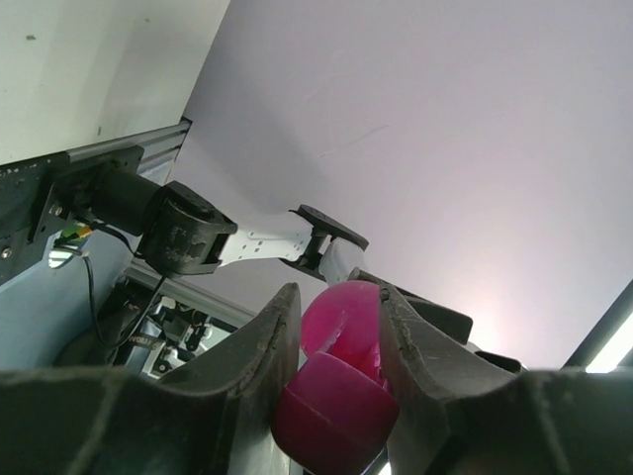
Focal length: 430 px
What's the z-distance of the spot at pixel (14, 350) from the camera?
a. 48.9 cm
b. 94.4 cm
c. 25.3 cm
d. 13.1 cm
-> a
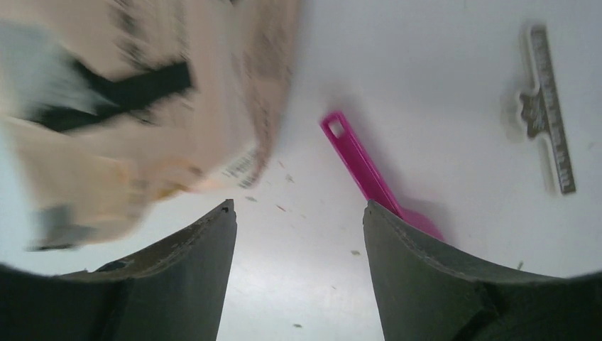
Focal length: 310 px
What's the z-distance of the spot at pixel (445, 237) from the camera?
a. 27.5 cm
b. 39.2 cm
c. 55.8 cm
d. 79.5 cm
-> a
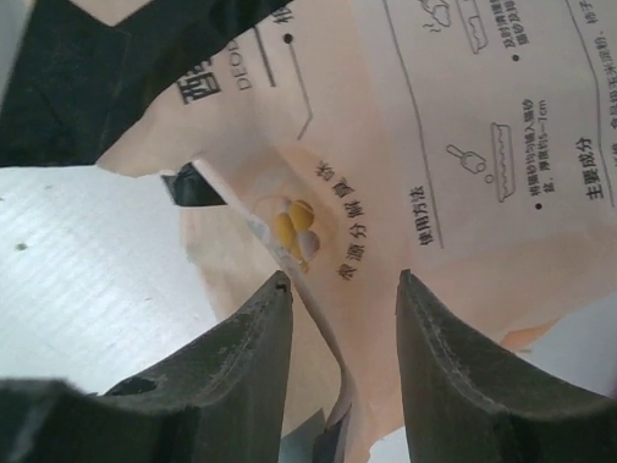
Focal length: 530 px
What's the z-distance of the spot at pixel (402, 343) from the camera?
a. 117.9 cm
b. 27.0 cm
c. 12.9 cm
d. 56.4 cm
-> c
